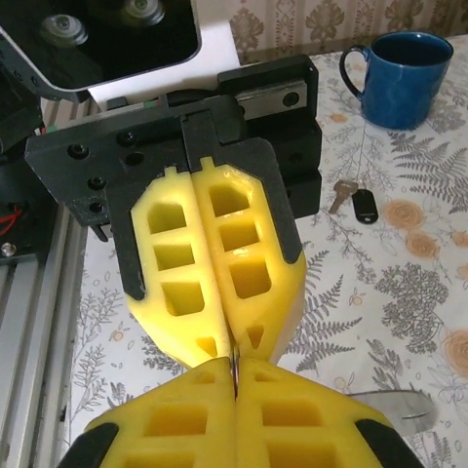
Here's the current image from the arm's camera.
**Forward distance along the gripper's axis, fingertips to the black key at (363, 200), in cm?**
30.1 cm.

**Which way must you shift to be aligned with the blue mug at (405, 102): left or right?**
Right.

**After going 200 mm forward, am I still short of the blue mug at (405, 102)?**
Yes.

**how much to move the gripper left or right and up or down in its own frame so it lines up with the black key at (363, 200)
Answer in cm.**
Right 13.8 cm / down 6.4 cm.

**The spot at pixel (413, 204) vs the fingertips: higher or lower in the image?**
Higher.

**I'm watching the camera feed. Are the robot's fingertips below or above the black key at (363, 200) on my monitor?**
Below.

